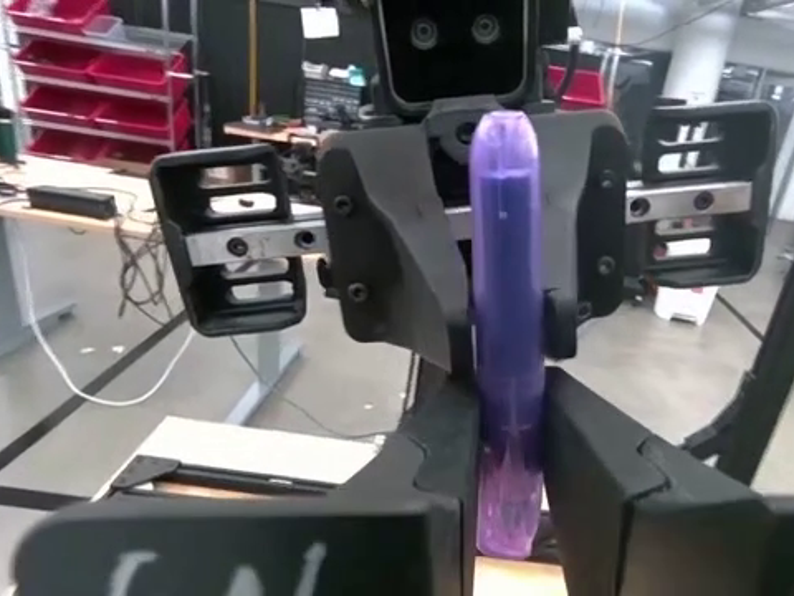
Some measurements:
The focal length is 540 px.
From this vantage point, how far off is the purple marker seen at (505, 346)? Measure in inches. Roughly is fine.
Depth: 3 inches.
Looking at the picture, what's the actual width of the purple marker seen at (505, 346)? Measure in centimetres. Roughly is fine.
That'd be about 1 centimetre.
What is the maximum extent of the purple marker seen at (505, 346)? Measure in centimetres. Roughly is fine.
I make the purple marker seen at (505, 346) about 8 centimetres.
